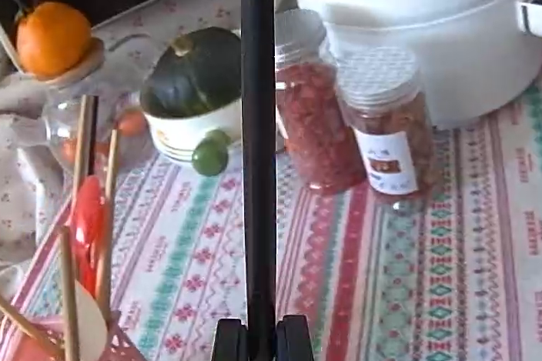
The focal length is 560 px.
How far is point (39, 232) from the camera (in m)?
0.749
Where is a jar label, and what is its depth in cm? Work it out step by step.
Location: (385, 152)
Edge pixels: (364, 166), (411, 154)
Apparent size = √((411 - 364)² + (166 - 154)²) = 49 px
Real size ≈ 3.7 cm
Distance = focal length · real size / apparent size = 560 · 3.7 / 49 = 42.3 cm
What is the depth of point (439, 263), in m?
0.393
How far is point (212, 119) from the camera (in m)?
0.496
